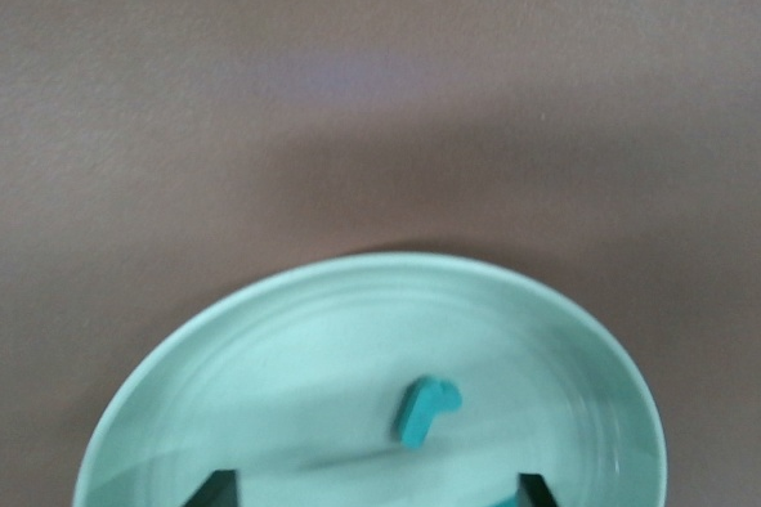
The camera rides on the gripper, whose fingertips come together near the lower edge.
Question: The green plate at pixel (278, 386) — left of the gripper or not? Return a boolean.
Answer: True

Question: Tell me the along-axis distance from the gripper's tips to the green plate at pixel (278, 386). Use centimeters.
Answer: 0.9

